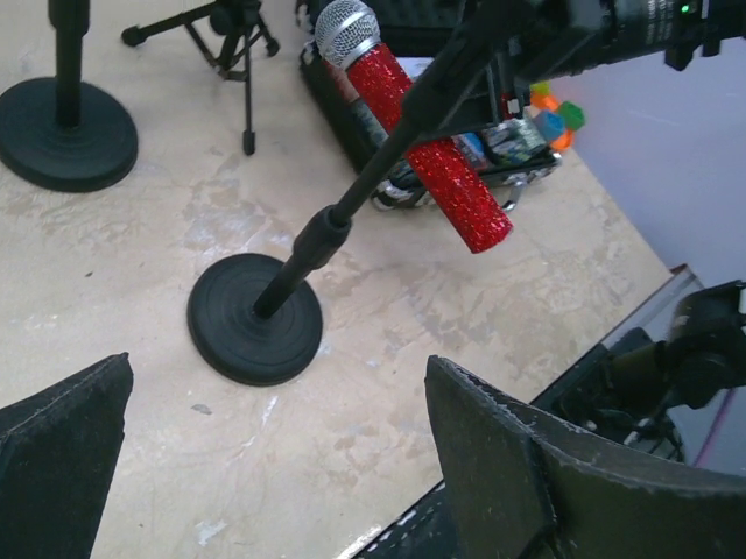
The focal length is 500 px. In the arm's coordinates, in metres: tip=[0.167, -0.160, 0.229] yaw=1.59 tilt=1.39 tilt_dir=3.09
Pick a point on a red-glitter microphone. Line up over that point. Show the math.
Red-glitter microphone: pixel (346, 28)
Where the gripper would land: (162, 479)
Offset right in the image ≈ 0.070 m
Offset up in the image ≈ 0.306 m
Image right, in the arm's axes = (cos(yaw), sin(yaw)) = (cos(1.59), sin(1.59)) = (-0.019, 1.000)
Image up, in the arm's axes = (-sin(yaw), cos(yaw)) = (-1.000, -0.019)
Move = offset right · image right + offset up · image up = 0.070 · (-0.019, 1.000) + 0.306 · (-1.000, -0.019) = (-0.307, 0.064) m
Target = tip + move = (0.167, -0.160) + (-0.307, 0.064) = (-0.140, -0.096) m
Length of the move = √((-0.307)² + 0.064²) = 0.314 m
Lined up before moving (within 0.02 m)? 0.314 ≥ 0.02, so no
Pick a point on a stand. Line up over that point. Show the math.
Stand: pixel (62, 128)
Where the gripper would land: (162, 479)
Offset right in the image ≈ -0.117 m
Offset up in the image ≈ 0.247 m
Image right, in the arm's axes = (cos(yaw), sin(yaw)) = (cos(1.59), sin(1.59)) = (-0.019, 1.000)
Image up, in the arm's axes = (-sin(yaw), cos(yaw)) = (-1.000, -0.019)
Move = offset right · image right + offset up · image up = -0.117 · (-0.019, 1.000) + 0.247 · (-1.000, -0.019) = (-0.245, -0.122) m
Target = tip + move = (0.167, -0.160) + (-0.245, -0.122) = (-0.078, -0.282) m
Length of the move = √((-0.245)² + (-0.122)²) = 0.274 m
Lined up before moving (within 0.02 m)? 0.274 ≥ 0.02, so no
